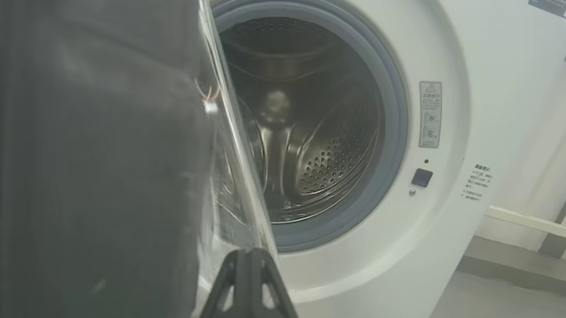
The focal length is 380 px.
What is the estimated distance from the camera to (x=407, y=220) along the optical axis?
0.539 metres

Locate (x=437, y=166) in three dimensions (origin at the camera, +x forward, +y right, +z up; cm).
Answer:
(52.2, 20.8, -1.1)

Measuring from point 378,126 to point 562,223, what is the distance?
1.454 metres

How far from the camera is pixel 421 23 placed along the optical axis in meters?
0.475

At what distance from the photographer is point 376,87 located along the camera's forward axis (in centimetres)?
49.8

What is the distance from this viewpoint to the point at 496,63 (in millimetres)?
470

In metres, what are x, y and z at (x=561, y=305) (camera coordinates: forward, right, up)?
(1.356, 1.032, -0.537)

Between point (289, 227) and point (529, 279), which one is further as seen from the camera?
point (529, 279)

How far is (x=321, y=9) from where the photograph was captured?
1.562ft

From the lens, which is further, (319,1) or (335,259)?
(335,259)

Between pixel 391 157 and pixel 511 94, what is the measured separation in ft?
0.505

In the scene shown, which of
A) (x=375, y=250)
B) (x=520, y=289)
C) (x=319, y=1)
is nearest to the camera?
(x=319, y=1)

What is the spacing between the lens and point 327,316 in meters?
0.560

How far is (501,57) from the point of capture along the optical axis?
468 mm

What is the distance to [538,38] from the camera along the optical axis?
0.462 meters

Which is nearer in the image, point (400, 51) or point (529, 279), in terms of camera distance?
point (400, 51)

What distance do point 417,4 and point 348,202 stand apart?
10.00 inches

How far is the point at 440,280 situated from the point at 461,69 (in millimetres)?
291

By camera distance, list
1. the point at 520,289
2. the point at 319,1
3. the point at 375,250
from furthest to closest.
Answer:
1. the point at 520,289
2. the point at 375,250
3. the point at 319,1

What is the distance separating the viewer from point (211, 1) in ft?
1.547

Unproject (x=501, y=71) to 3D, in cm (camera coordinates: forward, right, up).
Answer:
(47.3, 25.6, 10.2)

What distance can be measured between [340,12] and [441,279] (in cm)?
39.1

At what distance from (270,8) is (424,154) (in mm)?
268
